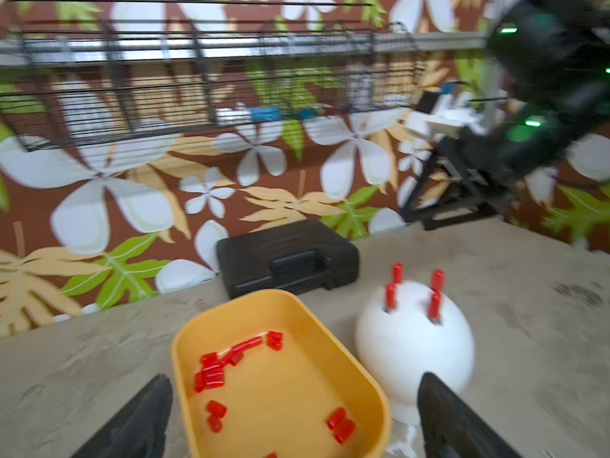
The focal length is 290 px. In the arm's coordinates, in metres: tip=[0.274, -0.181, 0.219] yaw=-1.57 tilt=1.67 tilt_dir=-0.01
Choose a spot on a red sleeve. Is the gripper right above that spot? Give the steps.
Red sleeve: pixel (434, 305)
Where the gripper would land: below the picture
Offset right in the picture ≈ 0.120 m
Offset up in the picture ≈ 0.153 m
Picture right, in the arm's axes = (cos(yaw), sin(yaw)) = (cos(-1.57), sin(-1.57)) = (0.001, -1.000)
Picture up, in the arm's axes = (-sin(yaw), cos(yaw)) = (1.000, 0.001)
Move = offset right · picture right + offset up · picture up = 0.120 · (0.001, -1.000) + 0.153 · (1.000, 0.001) = (0.153, -0.120) m
New position = tip + move = (0.274, -0.181) + (0.153, -0.120) = (0.427, -0.301) m
Length of the move = √(0.153² + (-0.120)²) = 0.194 m
Lined up (within 0.02 m)? 0.194 ≥ 0.02, so no
